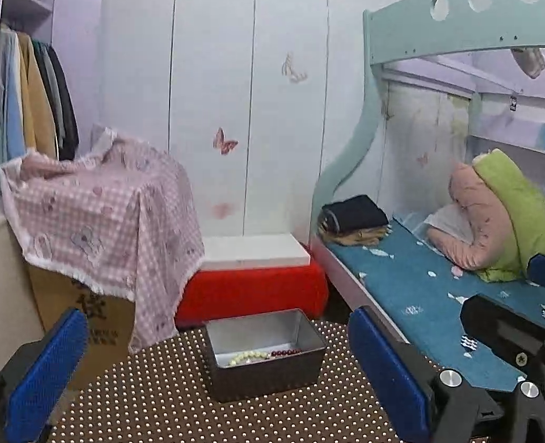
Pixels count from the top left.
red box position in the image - (256, 287)
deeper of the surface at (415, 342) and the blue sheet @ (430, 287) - The blue sheet @ (430, 287).
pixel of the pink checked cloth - (109, 214)
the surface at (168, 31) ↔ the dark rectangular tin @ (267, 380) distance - 156 centimetres.
